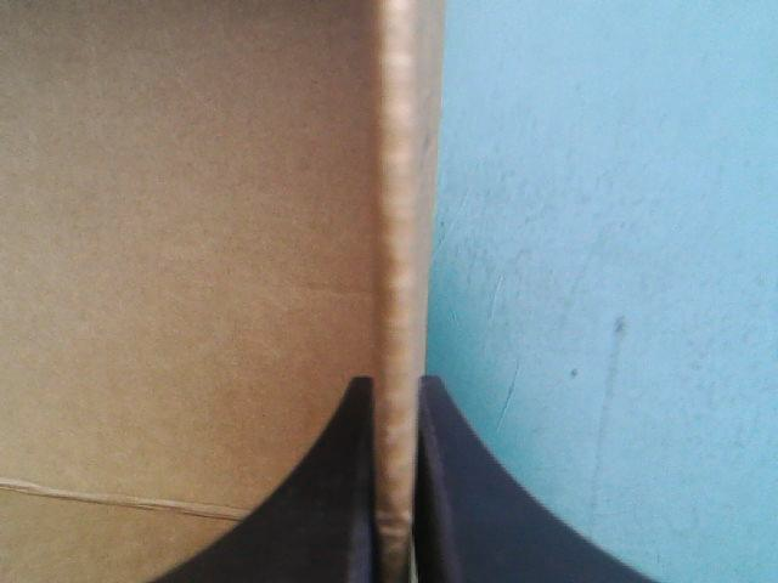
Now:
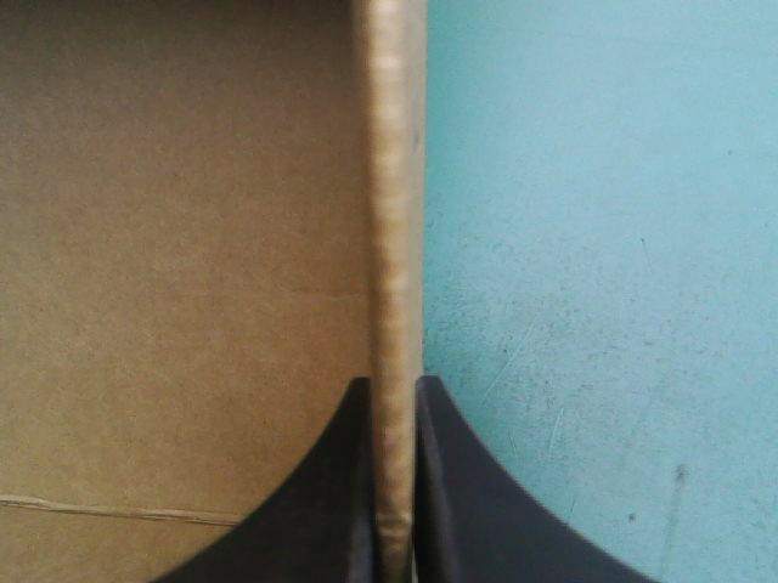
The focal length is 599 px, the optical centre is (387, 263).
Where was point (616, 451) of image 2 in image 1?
[556, 311]
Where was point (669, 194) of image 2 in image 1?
[602, 39]
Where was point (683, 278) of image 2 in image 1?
[619, 128]
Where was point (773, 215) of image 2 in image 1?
[709, 52]
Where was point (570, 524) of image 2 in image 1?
[514, 385]
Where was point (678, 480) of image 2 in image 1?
[617, 332]
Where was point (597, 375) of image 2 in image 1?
[535, 238]
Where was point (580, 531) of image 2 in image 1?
[524, 391]
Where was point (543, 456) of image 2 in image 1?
[485, 324]
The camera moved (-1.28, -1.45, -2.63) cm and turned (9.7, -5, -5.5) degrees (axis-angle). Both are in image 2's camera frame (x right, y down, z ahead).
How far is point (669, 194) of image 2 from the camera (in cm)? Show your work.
In image 1: (602, 39)
Lens distortion: small
Without the rotation = (602, 39) rotated by (-9.7, 5, 5.5) degrees = (668, 166)
Parallax in y = 166 - 194 = -28 px
Pixels from centre = 166 - 263 = -97 px
Depth = (focal length · move down - pixels from centre · move ahead) / parallax = (599 · (-1.45) - (-97) · (-2.63)) / (-28) = (-868.55 - 255.11) / (-28) = -1123.66 / (-28) = 40.1 cm
